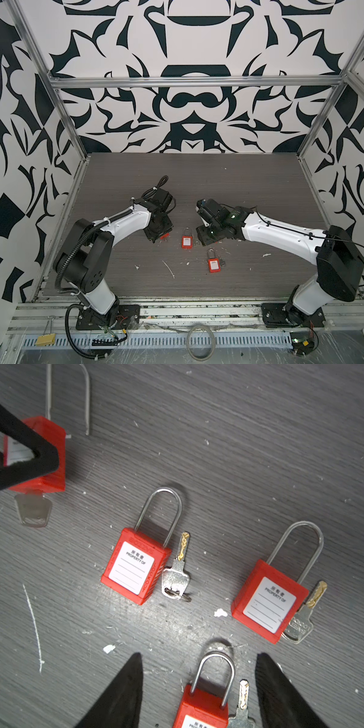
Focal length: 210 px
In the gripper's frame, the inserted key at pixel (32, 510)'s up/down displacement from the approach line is 3.7 cm up.
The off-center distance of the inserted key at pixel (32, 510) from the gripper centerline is 12.8 cm to the left.
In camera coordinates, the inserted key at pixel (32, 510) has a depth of 16.1 cm.
